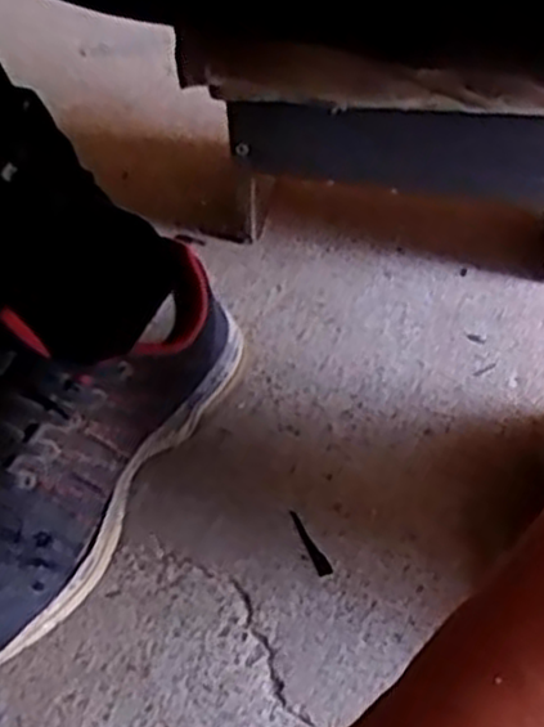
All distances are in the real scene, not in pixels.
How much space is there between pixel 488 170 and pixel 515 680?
0.45 meters

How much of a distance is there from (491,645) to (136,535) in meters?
0.31

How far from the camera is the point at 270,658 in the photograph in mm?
465

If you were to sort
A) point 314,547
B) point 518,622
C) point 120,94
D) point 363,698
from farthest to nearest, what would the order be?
point 120,94, point 314,547, point 363,698, point 518,622

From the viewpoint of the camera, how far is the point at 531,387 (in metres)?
0.61

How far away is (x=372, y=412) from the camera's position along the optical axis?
596 millimetres

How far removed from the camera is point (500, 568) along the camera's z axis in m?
0.26

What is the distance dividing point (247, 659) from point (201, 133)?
51.3 cm

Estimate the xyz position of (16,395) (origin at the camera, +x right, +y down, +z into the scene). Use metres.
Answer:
(-0.126, 0.017, 0.476)

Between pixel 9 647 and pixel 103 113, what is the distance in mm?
537

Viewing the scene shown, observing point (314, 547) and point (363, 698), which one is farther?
point (314, 547)

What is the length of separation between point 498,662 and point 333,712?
0.22 m

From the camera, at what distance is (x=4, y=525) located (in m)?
0.46

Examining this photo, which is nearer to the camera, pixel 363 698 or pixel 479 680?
pixel 479 680

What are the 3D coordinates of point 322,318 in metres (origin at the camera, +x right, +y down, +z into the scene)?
(0.037, -0.031, 0.663)

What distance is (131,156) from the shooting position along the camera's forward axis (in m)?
0.81

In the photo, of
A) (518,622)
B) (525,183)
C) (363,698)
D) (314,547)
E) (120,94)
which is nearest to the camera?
(518,622)

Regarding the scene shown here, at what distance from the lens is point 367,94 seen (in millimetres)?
567

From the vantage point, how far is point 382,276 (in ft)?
2.29

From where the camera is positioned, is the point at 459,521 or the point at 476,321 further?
the point at 476,321

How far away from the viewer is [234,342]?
0.59 metres

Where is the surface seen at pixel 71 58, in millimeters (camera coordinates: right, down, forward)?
(-184, -281, 930)

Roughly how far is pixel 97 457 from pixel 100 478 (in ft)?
0.05
